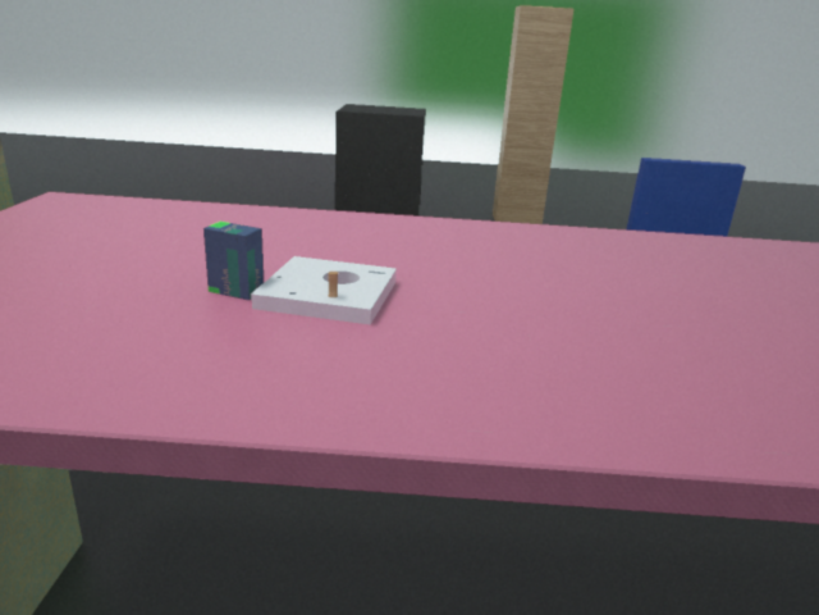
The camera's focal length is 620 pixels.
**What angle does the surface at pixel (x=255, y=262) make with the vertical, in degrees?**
About 0 degrees

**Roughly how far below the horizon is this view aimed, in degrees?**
About 24 degrees

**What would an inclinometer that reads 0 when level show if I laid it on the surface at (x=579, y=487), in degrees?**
About 90 degrees

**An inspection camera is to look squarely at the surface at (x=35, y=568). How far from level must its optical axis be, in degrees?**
About 0 degrees

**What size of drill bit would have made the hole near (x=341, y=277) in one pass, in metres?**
About 0.04 metres

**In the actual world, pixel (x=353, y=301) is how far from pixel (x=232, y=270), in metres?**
About 0.12 metres

